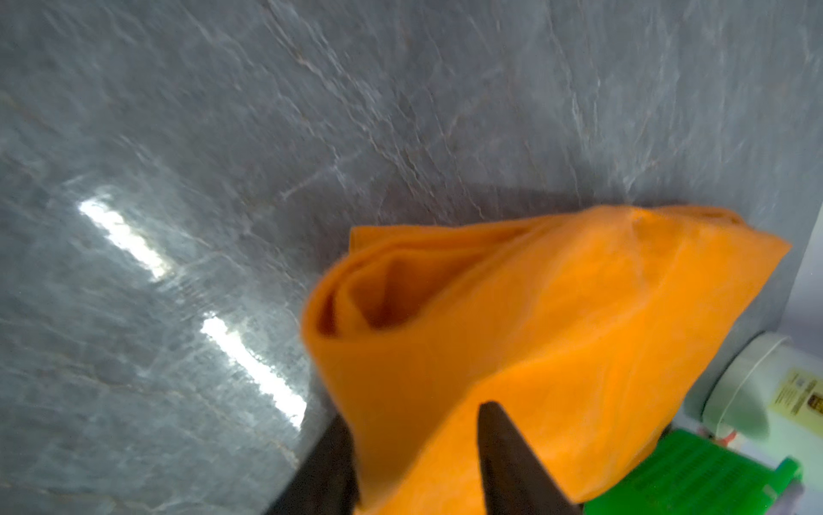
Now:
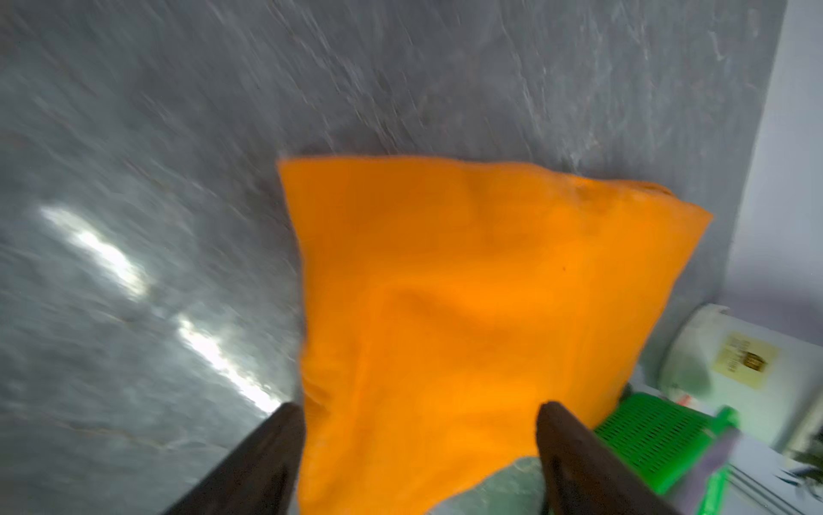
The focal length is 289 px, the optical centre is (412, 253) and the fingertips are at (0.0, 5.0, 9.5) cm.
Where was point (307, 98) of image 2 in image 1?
[314, 129]
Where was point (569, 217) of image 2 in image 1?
[628, 265]
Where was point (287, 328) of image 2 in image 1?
[292, 382]
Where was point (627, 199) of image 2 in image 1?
[693, 235]
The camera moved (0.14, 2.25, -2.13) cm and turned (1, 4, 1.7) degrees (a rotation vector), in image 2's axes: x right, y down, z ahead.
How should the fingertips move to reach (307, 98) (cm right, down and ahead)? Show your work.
In image 1: (314, 129)
Lens distortion: small, but non-square pixels can throw off triangulation
Estimated depth ≈ 12.0 cm
Right of the camera ≈ -4.4 cm
Down from the camera ≈ -6.1 cm
Offset = (right, down, depth) − fingertips = (-4.4, -6.1, 12.0) − (0.0, 5.0, 9.5) = (-4.4, -11.1, 2.5) cm
Would closing now pinch that exact spot? no
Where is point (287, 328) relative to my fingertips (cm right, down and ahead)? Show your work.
In image 1: (292, 382)
Lens distortion: small
Corrected for the turn = (292, 382) rotated by (-1, -4, -1.7) degrees = (271, 396)
Disparity in y = 396 − 328 = 68 px
Pixels from centre = 396 − 253 = 143 px
Depth = (focal length × move down − pixels from centre × move ahead) ÷ disparity = (289 × 2.25 − 143 × (-2.13)) ÷ 68 = (650.25 − (-304.59)) ÷ 68 = 954.84 ÷ 68 = 14.0 cm
Right of the camera ≈ -6.1 cm
Down from the camera ≈ 3.4 cm
Offset = (right, down, depth) − fingertips = (-6.1, 3.4, 14.0) − (0.0, 5.0, 9.5) = (-6.1, -1.6, 4.5) cm
Would closing now pinch that exact spot? no
